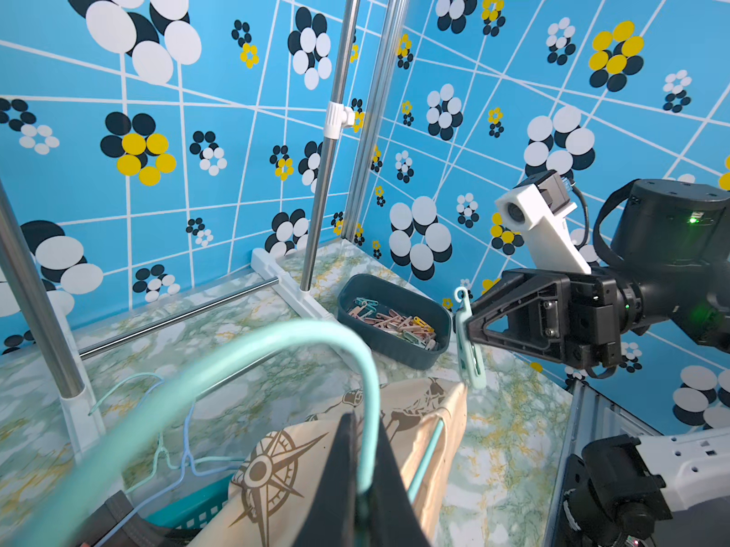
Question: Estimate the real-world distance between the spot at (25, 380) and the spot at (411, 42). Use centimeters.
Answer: Straight line: 96.4 centimetres.

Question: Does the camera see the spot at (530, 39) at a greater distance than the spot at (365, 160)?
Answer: no

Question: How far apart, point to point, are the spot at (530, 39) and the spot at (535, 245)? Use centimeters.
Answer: Best guess: 55.3 centimetres.

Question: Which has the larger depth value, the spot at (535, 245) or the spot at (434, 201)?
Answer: The spot at (434, 201) is farther.

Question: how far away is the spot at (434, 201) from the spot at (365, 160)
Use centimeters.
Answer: It's about 24.4 centimetres.

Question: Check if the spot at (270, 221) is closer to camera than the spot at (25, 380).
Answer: no

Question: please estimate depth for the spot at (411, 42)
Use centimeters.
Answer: Maybe 73.8 centimetres.

